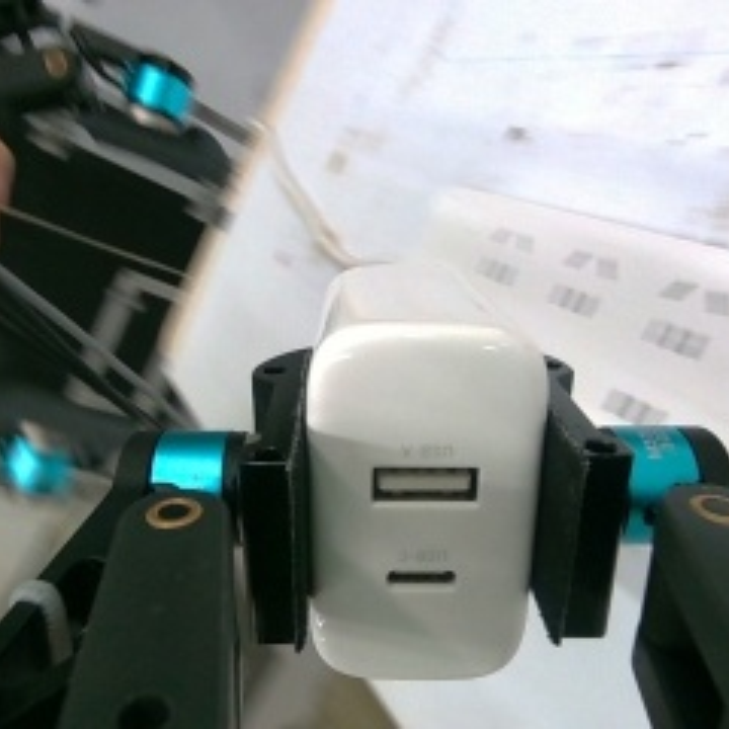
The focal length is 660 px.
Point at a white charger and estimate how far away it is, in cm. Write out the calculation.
Pixel: (429, 378)
Endpoints: (311, 470), (539, 470)
Apparent span = 539 - 311 = 228 px
Actual span ≈ 2.9 cm
Distance from the camera = focal length * actual span / apparent span = 660 * 2.9 / 228 = 8.4 cm
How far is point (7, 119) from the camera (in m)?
0.155
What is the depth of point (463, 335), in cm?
8.0
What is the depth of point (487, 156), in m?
0.336
